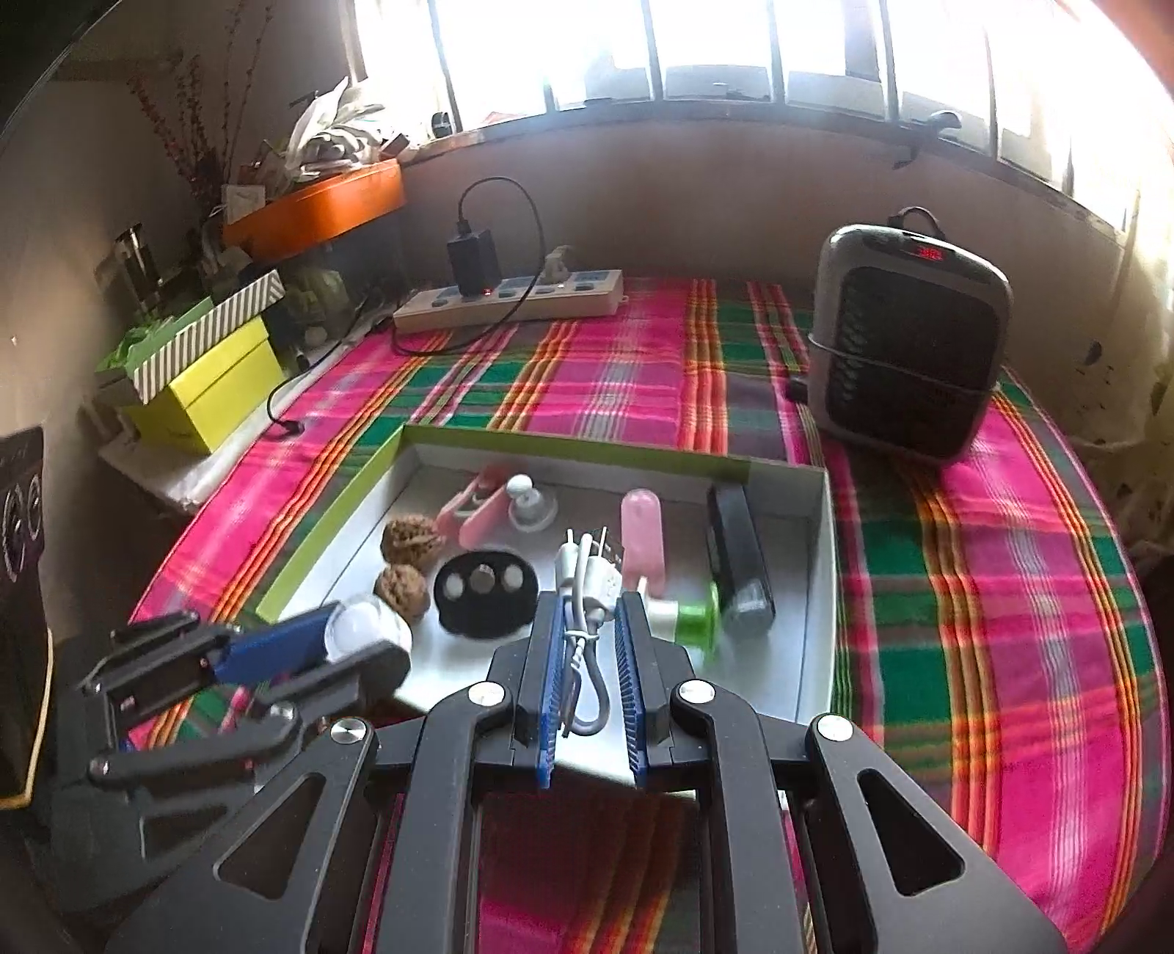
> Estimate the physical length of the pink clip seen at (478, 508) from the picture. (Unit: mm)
42
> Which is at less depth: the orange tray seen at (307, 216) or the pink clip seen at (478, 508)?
pink clip
